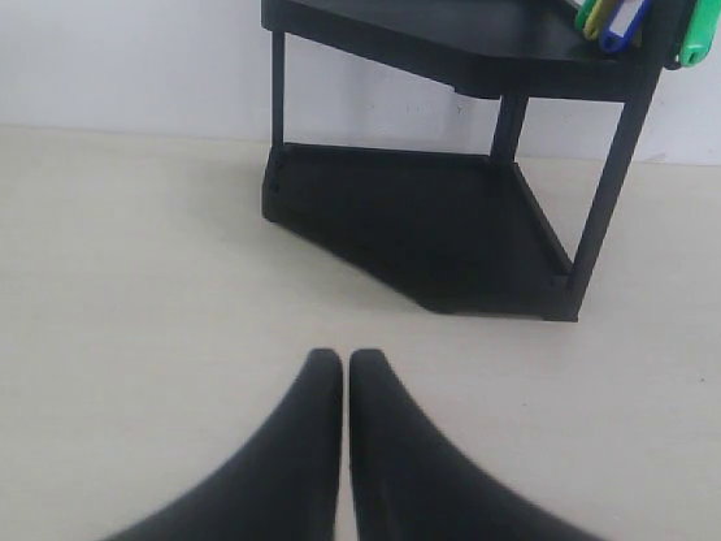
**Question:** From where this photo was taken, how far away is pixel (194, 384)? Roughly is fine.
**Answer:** 381 millimeters.

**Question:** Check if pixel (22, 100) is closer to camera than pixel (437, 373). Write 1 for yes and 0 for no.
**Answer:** 0

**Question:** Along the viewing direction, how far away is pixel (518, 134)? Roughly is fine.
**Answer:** 631 millimeters.

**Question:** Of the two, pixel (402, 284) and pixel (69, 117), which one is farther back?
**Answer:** Pixel (69, 117).

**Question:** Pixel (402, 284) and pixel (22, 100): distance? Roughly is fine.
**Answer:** 458 millimeters.

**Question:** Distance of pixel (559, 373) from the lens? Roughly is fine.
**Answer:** 410 millimeters.

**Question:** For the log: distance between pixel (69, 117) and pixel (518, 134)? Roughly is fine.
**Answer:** 460 millimeters.

